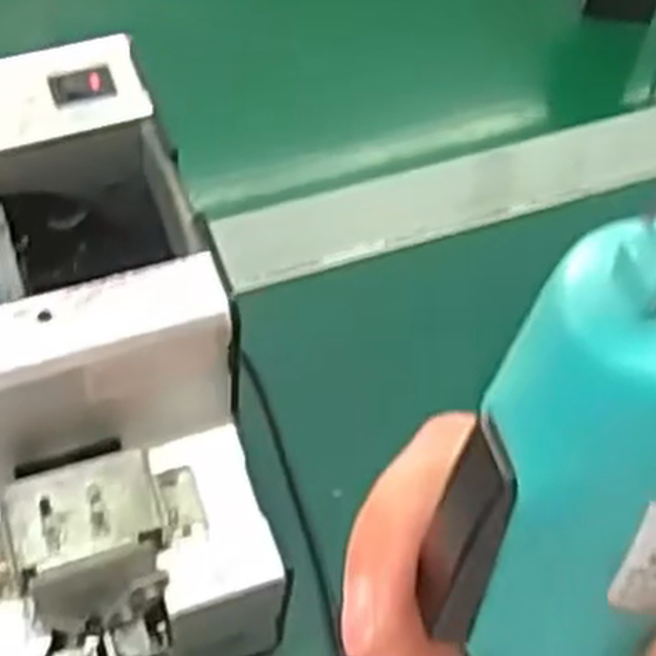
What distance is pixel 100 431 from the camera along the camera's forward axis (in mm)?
358

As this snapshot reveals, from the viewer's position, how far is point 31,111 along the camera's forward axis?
1.136 feet

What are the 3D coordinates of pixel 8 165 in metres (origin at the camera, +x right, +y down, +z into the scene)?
(-0.107, -0.055, 0.355)

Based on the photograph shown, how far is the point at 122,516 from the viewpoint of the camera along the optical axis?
0.323 m

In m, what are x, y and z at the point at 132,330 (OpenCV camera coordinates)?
(-0.056, 0.000, 0.308)

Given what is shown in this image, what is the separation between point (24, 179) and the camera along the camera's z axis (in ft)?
1.185

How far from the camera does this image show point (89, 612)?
0.335 m

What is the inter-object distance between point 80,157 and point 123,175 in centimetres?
1.8

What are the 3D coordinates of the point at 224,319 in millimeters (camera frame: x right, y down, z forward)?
(-30, -3, 317)

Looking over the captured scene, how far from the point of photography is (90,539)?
0.320 meters

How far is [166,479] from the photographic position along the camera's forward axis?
35.5 centimetres

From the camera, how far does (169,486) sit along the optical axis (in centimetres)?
35.4

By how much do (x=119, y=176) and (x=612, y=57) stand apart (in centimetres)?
37.4

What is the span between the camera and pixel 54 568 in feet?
1.039
